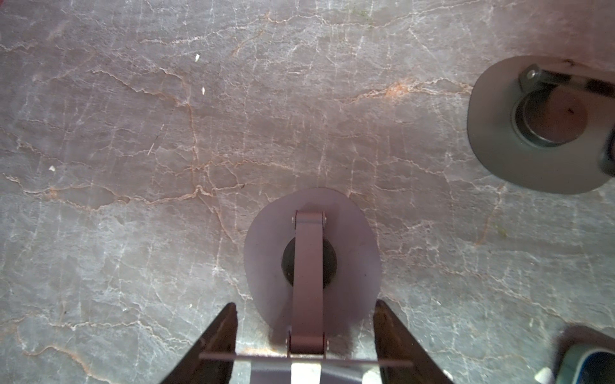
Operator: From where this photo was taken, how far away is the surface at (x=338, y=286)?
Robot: 13.0 cm.
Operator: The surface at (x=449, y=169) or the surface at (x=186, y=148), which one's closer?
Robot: The surface at (x=449, y=169).
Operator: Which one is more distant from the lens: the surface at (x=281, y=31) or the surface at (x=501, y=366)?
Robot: The surface at (x=281, y=31).
